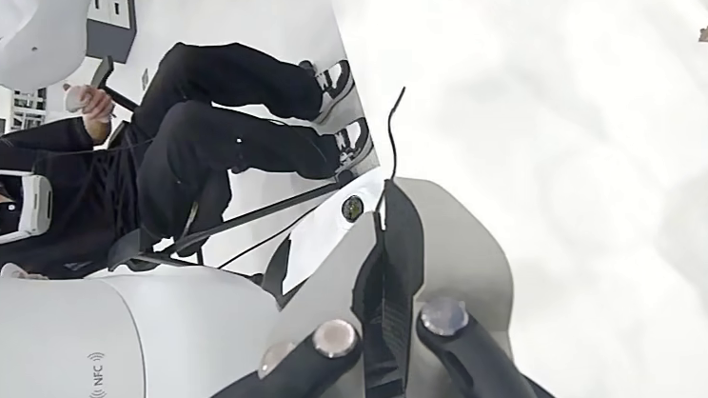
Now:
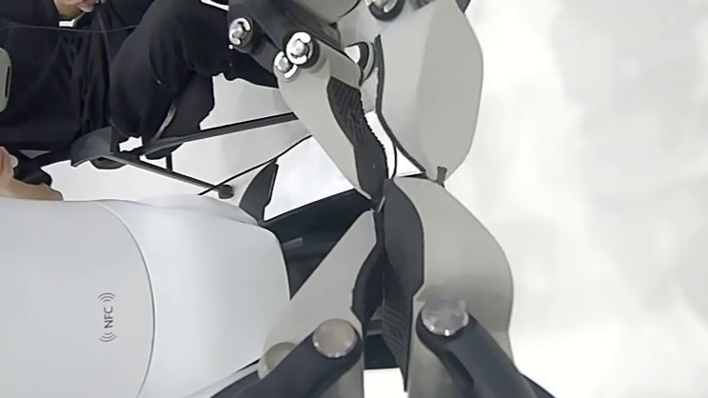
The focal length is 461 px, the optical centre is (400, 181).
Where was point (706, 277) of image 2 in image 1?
[625, 233]
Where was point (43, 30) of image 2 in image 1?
[79, 155]
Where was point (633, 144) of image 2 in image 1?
[536, 124]
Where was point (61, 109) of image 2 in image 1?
[97, 222]
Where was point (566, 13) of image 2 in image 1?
[462, 26]
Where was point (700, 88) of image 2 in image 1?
[578, 57]
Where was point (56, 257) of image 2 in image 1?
[51, 324]
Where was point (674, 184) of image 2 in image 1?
[577, 151]
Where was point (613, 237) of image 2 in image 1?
[537, 217]
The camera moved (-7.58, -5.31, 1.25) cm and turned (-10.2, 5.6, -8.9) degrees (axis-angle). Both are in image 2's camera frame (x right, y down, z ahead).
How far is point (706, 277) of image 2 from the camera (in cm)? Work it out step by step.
Same point in image 1: (625, 233)
Lens distortion: too large to triangulate
Estimated depth ≈ 25.1 cm
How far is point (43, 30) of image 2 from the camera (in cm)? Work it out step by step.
Same point in image 1: (79, 155)
Lens distortion: too large to triangulate
Estimated depth ≈ 103.4 cm
